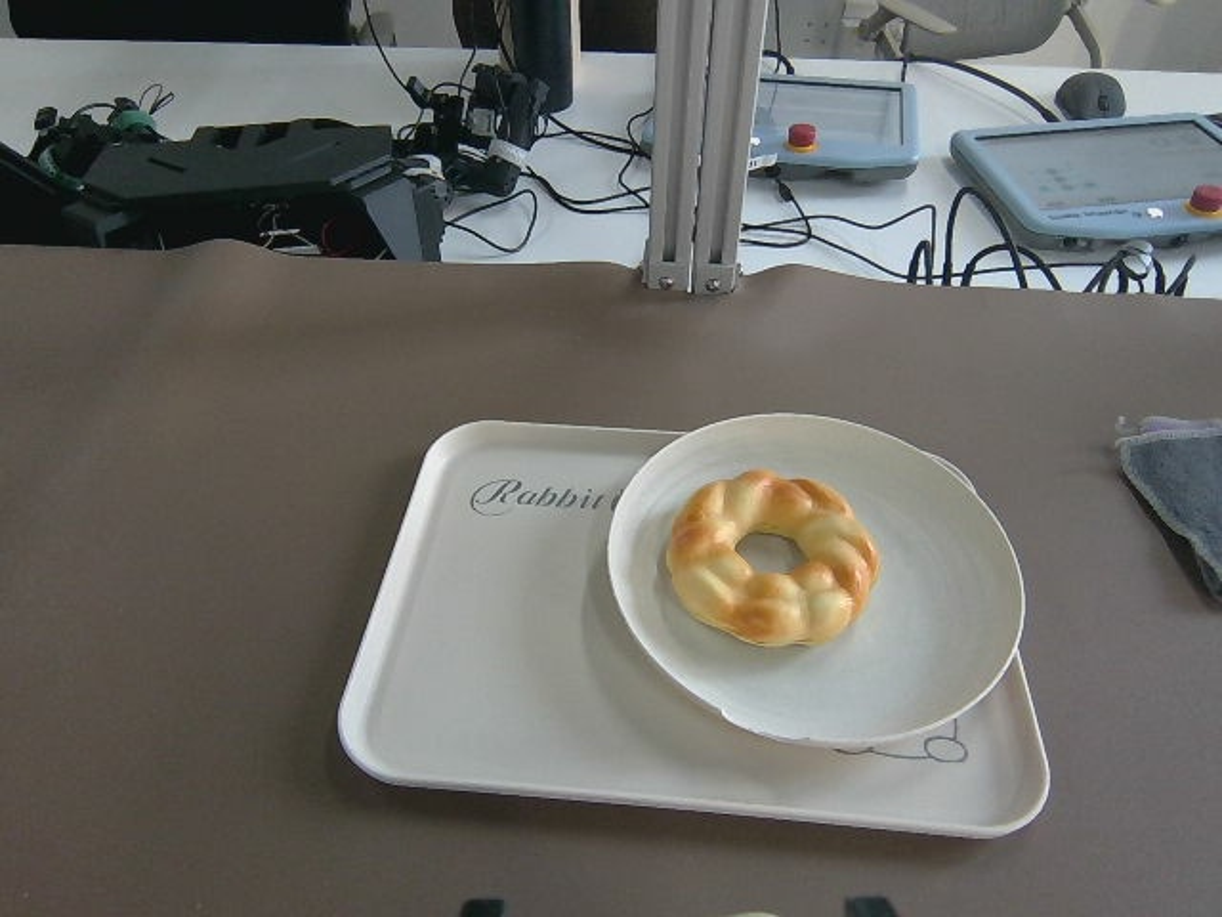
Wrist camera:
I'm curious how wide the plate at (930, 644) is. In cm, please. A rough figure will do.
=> About 20 cm.
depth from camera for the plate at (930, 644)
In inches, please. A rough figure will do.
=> About 17 in.
